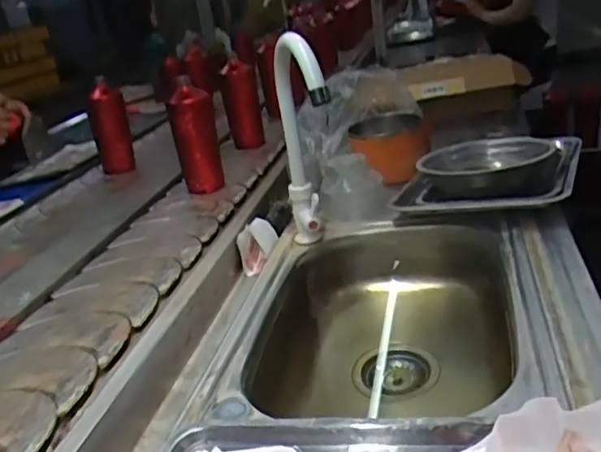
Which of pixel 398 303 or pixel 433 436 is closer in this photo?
pixel 433 436

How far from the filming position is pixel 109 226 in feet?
3.296

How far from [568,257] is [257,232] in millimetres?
427

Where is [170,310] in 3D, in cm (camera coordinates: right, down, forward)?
(-15.3, 9.9, 70.3)

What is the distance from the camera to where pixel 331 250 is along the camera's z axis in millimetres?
897

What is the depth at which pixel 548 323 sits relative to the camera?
2.015 feet

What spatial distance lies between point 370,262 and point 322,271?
0.075 m

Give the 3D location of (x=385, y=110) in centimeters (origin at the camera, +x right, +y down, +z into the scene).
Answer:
(15.8, -21.4, 111.2)

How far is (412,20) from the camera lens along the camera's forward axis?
2.517 meters

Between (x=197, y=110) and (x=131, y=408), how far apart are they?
573 millimetres

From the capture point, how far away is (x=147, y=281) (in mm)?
811

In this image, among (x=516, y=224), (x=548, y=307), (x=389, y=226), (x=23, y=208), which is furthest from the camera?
(x=23, y=208)

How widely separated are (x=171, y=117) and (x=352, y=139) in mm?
339

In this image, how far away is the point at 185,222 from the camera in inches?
39.49

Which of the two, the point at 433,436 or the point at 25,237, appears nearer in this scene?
the point at 433,436

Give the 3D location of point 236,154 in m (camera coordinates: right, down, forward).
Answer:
(-0.141, -0.157, 1.317)

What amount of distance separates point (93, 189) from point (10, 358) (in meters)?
0.607

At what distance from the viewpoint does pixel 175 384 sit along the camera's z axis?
0.690 m

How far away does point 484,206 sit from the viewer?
815mm

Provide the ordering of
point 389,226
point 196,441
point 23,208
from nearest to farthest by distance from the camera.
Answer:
point 196,441
point 389,226
point 23,208

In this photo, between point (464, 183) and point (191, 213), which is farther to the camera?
point (191, 213)

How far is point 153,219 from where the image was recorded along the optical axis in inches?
40.74

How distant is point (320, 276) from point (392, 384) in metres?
0.259
